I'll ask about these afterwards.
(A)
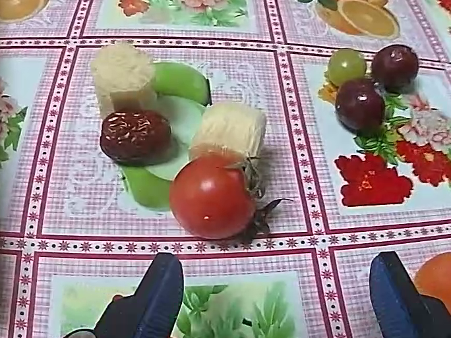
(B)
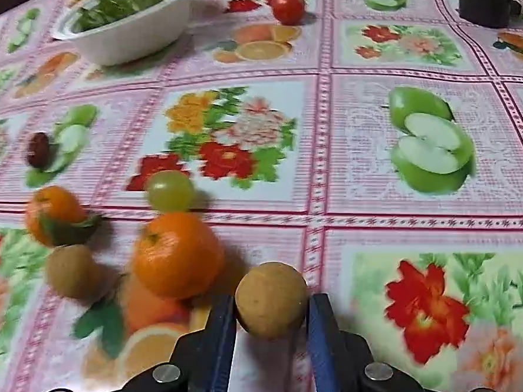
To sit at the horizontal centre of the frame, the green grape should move right.
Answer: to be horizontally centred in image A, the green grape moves left.
